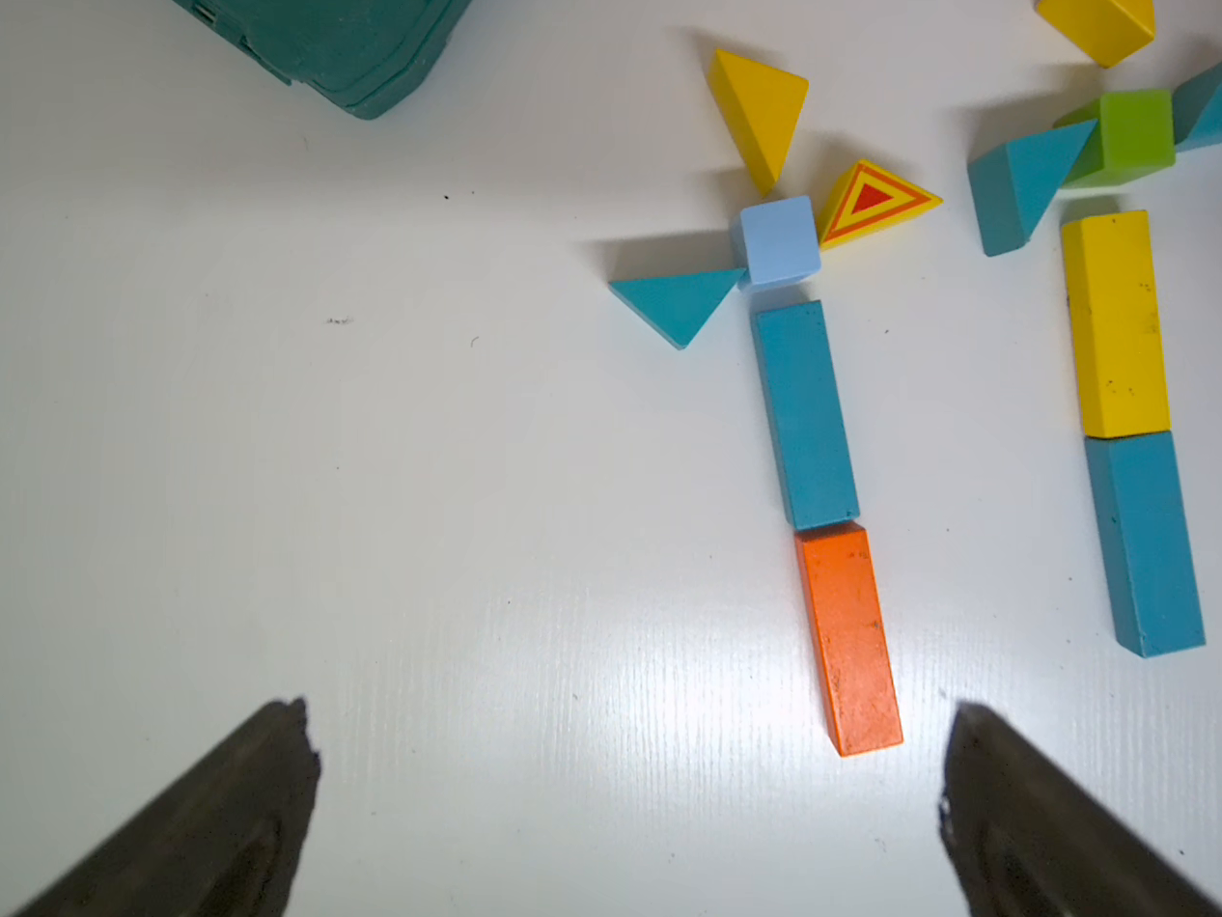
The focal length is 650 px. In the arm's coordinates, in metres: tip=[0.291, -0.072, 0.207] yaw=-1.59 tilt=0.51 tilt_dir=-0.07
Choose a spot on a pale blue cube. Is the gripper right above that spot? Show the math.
Pale blue cube: at (778, 242)
Spot straight below the gripper: (617, 511)
Offset right in the image ≈ 0.066 m
Offset up in the image ≈ 0.106 m
Image right, in the arm's axes = (cos(yaw), sin(yaw)) = (cos(-1.59), sin(-1.59)) = (-0.019, -1.000)
Image up, in the arm's axes = (-sin(yaw), cos(yaw)) = (1.000, -0.019)
Move = offset right × image right + offset up × image up = 0.066 × (-0.019, -1.000) + 0.106 × (1.000, -0.019) = (0.105, -0.068) m
New position = tip + move = (0.291, -0.072) + (0.105, -0.068) = (0.396, -0.140) m
Distance to move = √(0.105² + (-0.068)²) = 0.125 m
Lined up (within 0.02 m)? 0.125 ≥ 0.02, so no
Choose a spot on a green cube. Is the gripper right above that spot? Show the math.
Green cube: at (1134, 131)
Spot straight below the gripper: (617, 511)
Offset right in the image ≈ 0.213 m
Offset up in the image ≈ 0.149 m
Image right, in the arm's axes = (cos(yaw), sin(yaw)) = (cos(-1.59), sin(-1.59)) = (-0.019, -1.000)
Image up, in the arm's axes = (-sin(yaw), cos(yaw)) = (1.000, -0.019)
Move = offset right × image right + offset up × image up = 0.213 × (-0.019, -1.000) + 0.149 × (1.000, -0.019) = (0.145, -0.216) m
New position = tip + move = (0.291, -0.072) + (0.145, -0.216) = (0.436, -0.288) m
Distance to move = √(0.145² + (-0.216)²) = 0.260 m
Lined up (within 0.02 m)? 0.260 ≥ 0.02, so no
